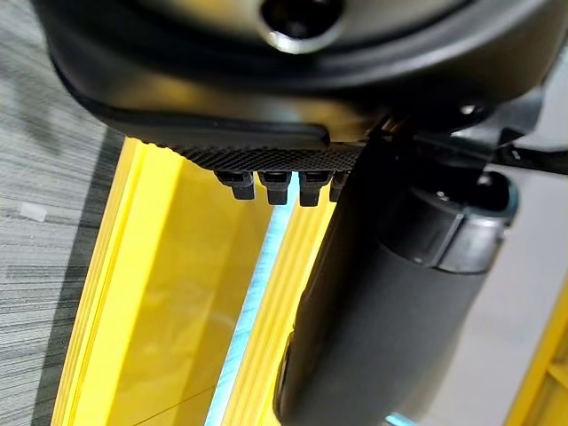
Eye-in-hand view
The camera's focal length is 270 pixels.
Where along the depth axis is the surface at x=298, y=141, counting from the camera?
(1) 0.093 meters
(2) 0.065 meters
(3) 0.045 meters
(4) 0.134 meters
(2) 0.065 meters
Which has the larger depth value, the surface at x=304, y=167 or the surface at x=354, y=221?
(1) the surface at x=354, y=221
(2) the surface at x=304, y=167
(2) the surface at x=304, y=167
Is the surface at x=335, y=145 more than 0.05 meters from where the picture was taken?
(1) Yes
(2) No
(1) Yes
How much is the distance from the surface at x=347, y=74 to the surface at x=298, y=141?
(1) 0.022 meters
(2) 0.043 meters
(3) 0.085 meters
(1) 0.022 meters
